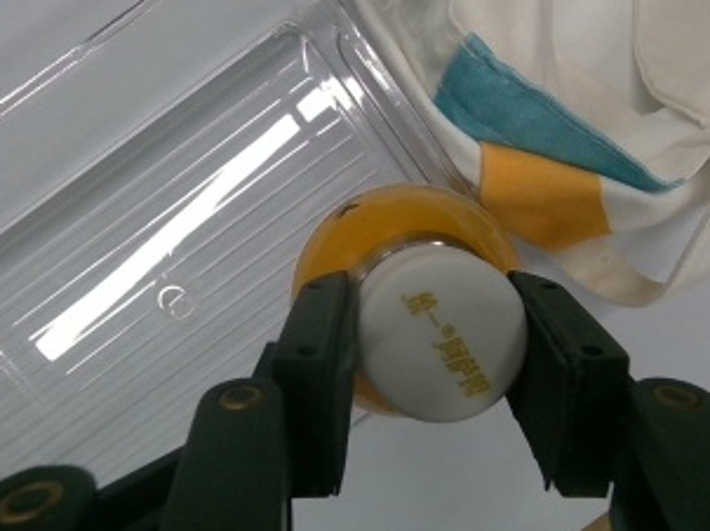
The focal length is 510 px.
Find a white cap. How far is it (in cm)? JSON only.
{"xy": [443, 327], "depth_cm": 9.1}
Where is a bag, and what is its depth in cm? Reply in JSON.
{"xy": [600, 142], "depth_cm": 16.3}
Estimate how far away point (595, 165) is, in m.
0.170
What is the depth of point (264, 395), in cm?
7.2
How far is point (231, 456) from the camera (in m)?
0.060
